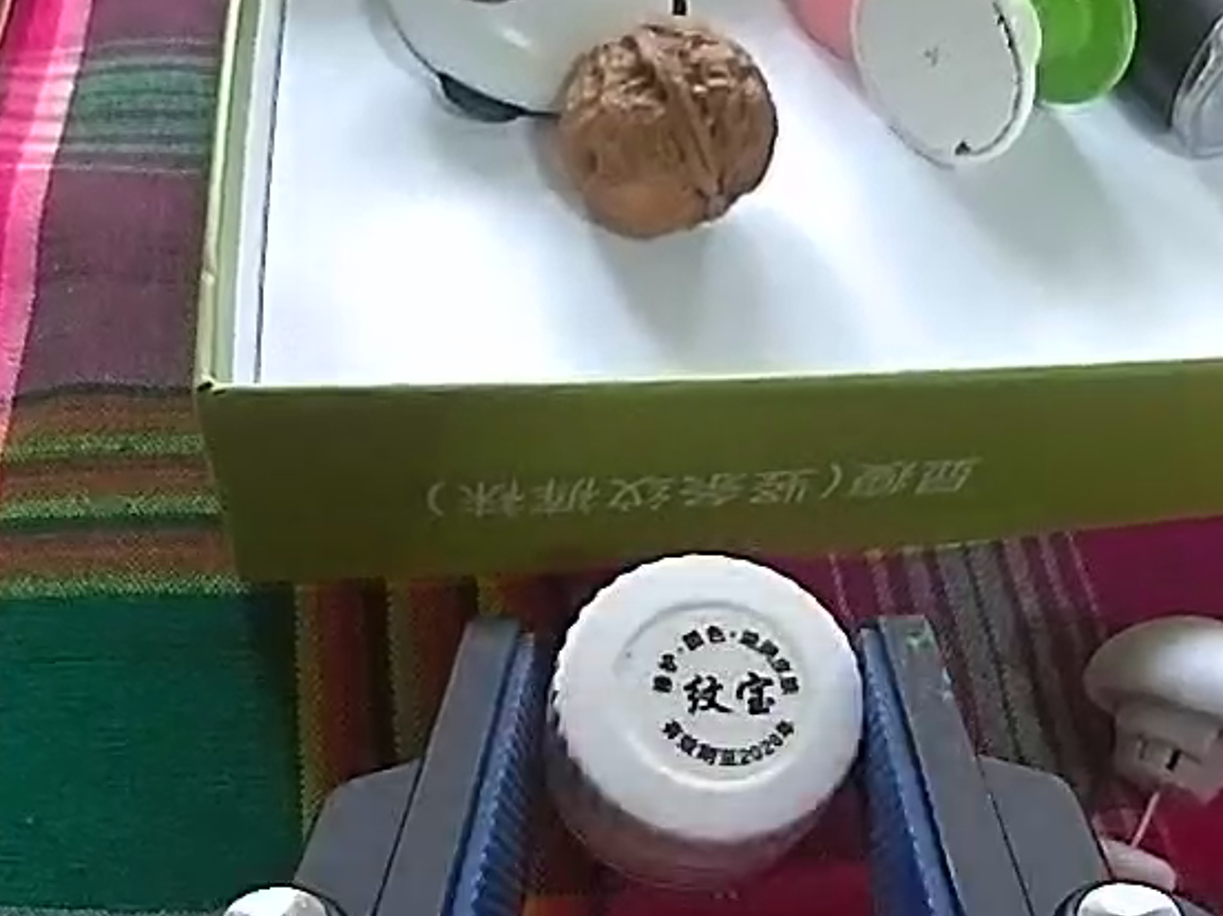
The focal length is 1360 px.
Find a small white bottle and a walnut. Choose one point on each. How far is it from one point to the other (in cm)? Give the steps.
Small white bottle: at (706, 720), depth: about 10.9 cm
Walnut: at (666, 129), depth: about 17.3 cm
Difference across the image: about 5.7 cm
Depth difference = 17.3 - 10.9 = 6.4 cm
Straight-line distance = sqrt(difference across the image^2 + depth difference^2) = sqrt(5.7^2 + 6.4^2) = 8.6 cm
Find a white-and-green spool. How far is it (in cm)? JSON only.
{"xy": [994, 23], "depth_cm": 18.3}
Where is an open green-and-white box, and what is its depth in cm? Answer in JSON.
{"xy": [916, 461], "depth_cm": 14.3}
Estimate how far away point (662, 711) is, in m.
0.109
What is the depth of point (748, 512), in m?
0.146
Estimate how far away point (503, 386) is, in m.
0.122
